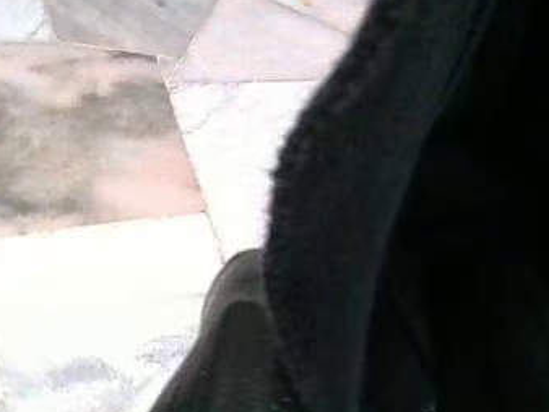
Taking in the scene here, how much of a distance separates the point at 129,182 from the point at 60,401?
0.29 metres

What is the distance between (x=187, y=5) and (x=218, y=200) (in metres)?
0.36

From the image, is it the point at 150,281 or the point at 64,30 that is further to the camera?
the point at 64,30

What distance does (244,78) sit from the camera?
3.185ft

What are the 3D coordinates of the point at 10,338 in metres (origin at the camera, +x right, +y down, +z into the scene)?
(-0.304, 0.154, 0.772)

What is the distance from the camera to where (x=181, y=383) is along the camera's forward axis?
0.203 ft

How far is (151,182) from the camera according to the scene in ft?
2.89

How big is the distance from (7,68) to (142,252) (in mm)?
368

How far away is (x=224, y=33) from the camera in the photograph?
1.02m

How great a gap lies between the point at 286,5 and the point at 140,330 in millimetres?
565

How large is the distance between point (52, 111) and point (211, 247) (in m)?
0.31

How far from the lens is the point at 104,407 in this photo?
72.8 centimetres

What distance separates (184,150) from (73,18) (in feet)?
1.00

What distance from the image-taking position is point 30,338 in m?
0.77

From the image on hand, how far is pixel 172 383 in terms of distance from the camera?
2.52 inches

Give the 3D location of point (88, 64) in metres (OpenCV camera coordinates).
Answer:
(-0.269, -0.206, 0.983)

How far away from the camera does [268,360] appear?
0.06 m

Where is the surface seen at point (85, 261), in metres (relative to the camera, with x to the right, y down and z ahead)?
(-0.231, 0.070, 0.821)

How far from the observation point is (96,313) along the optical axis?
0.79 m

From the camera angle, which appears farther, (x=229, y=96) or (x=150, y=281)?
(x=229, y=96)
